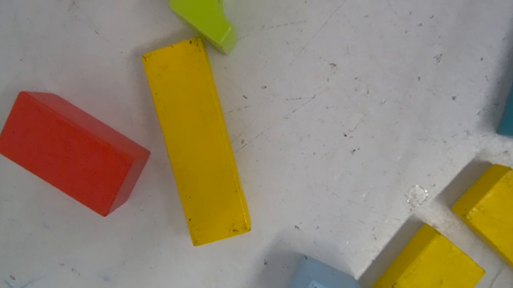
Would moving the red block at (57, 142) leftward in the camera view bring it horizontally closer to the yellow bar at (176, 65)? -> no
If the yellow bar were pushed a little toward the right edge of the frame, would it get farther from the centre? -> no
From the point of view of a person staring straight into this camera, is the red block at (57, 142) toward their right or left? -> right
